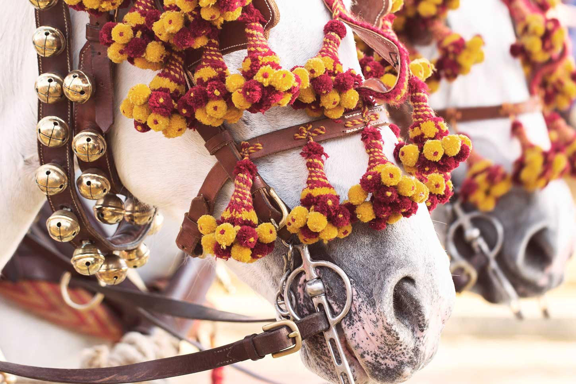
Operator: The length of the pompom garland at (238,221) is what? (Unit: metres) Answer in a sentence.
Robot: The true length of the pompom garland at (238,221), not its pixel size, is 0.125 meters.
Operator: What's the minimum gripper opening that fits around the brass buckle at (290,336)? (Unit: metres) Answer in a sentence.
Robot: A grasp on the brass buckle at (290,336) requires a jaw opening of about 0.038 meters.
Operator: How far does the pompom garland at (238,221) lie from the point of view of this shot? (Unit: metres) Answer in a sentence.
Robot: In this image, the depth of the pompom garland at (238,221) is roughly 0.961 meters.
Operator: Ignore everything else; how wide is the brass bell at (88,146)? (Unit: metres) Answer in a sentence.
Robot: The span of the brass bell at (88,146) from edge to edge is 0.039 meters.
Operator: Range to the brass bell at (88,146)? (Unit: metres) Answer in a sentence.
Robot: Relative to the camera, the brass bell at (88,146) sits at a depth of 1.047 meters.
